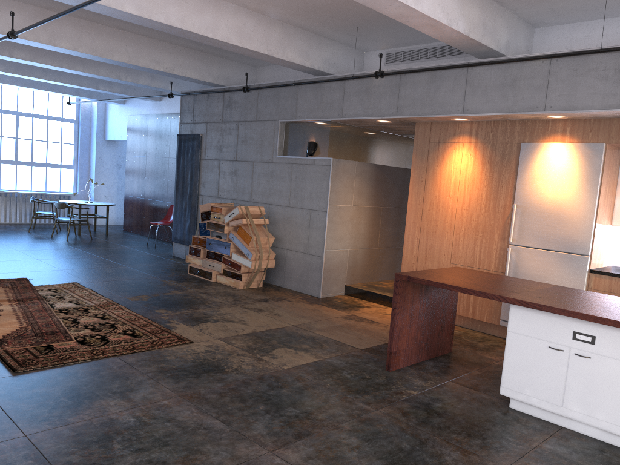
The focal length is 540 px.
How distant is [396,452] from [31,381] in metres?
2.92

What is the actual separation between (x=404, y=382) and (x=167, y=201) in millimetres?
9898

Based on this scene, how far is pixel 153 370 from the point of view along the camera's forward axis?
470 cm

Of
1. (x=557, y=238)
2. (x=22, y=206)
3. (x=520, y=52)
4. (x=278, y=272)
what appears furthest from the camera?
(x=22, y=206)

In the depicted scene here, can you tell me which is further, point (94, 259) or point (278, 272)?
point (94, 259)

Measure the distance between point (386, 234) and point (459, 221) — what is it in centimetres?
226

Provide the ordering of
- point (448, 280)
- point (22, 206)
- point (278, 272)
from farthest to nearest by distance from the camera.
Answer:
point (22, 206) → point (278, 272) → point (448, 280)

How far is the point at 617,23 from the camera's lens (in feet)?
20.6

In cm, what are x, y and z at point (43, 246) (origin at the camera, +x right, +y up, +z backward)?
(-597, -4, -1105)

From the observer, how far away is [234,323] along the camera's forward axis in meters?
6.45

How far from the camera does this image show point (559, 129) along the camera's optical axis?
20.4 ft

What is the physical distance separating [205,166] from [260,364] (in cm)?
611

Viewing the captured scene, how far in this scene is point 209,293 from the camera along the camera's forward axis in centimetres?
791

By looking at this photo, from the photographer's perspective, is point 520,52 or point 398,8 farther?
point 520,52

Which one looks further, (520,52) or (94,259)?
(94,259)

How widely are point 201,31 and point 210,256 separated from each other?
3.74 meters

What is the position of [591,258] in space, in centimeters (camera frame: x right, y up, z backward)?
(290, -16, -601)

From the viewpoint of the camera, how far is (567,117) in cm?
604

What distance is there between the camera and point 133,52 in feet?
29.4

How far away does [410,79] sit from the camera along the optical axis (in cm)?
703

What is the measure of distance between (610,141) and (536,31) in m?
2.00

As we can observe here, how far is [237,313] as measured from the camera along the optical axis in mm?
6922

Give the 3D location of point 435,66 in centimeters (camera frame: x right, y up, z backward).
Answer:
(129, 224, -677)
